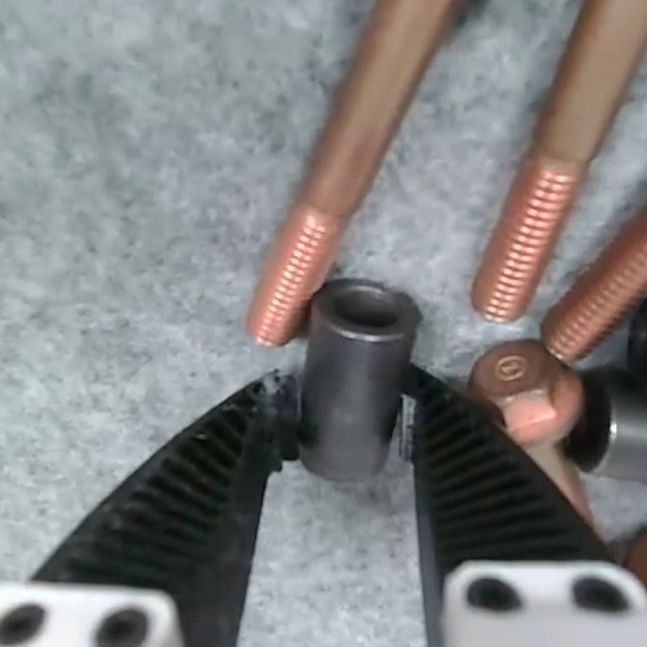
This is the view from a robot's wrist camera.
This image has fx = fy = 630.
Query: The upright sleeve width? I need it in m. Roughly is fine.
Result: 0.02 m
Query: Range to the upright sleeve? I need it in m. Roughly is fine.
Result: 0.12 m
Query: Give me the longest visible dimension of the upright sleeve. I need it in m. Roughly is fine.
Result: 0.04 m
